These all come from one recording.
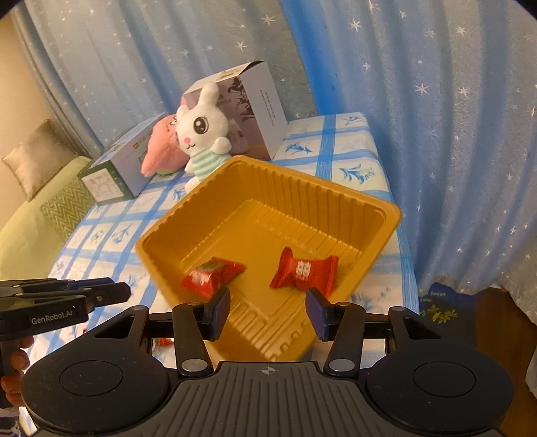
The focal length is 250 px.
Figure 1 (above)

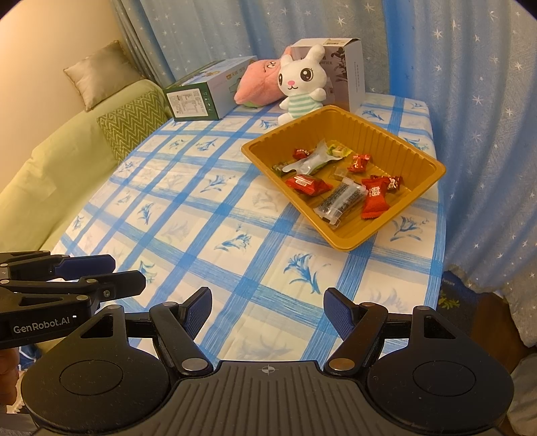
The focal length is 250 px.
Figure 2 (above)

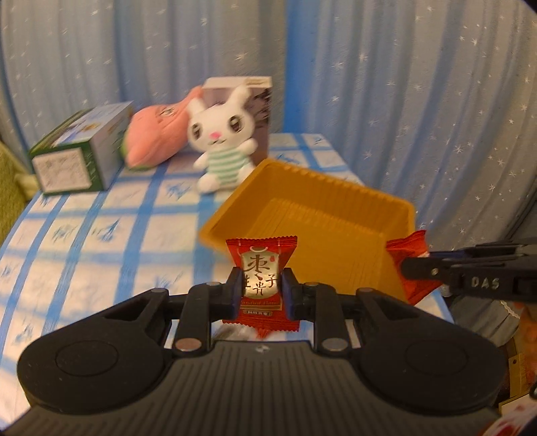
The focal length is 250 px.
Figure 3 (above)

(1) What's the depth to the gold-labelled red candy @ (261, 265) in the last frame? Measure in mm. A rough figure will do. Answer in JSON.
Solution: {"estimate_mm": 149}
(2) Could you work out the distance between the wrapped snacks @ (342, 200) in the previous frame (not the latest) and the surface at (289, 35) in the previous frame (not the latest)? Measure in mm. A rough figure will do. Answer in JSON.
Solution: {"estimate_mm": 703}
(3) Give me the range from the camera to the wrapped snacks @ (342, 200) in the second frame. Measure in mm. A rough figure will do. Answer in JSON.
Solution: {"estimate_mm": 353}
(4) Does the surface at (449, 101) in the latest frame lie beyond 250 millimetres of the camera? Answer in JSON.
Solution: {"estimate": true}
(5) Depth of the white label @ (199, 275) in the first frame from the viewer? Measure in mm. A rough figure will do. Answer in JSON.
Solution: {"estimate_mm": 281}
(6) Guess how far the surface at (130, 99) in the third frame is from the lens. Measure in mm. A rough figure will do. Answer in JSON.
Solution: {"estimate_mm": 703}
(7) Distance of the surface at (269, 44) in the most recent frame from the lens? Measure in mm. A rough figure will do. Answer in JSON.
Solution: {"estimate_mm": 538}
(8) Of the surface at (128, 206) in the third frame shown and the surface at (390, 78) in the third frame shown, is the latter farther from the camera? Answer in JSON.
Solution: {"estimate": true}
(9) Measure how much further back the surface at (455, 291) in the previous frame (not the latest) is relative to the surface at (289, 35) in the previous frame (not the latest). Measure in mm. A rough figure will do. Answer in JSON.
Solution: {"estimate_mm": 221}
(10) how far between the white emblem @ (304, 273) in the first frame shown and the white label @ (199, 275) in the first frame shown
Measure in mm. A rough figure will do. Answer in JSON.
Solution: {"estimate_mm": 120}
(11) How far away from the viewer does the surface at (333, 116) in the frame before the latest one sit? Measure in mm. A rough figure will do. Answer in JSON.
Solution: {"estimate_mm": 447}
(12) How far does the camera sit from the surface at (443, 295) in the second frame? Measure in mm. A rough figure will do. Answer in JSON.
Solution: {"estimate_mm": 904}
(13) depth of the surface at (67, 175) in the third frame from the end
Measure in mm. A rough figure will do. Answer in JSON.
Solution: {"estimate_mm": 1118}
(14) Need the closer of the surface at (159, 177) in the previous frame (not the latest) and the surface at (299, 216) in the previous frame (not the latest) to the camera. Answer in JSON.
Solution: {"estimate": "surface at (299, 216) in the previous frame (not the latest)"}
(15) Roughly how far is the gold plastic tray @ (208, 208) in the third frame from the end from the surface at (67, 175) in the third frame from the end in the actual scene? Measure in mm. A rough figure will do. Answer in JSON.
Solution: {"estimate_mm": 1359}
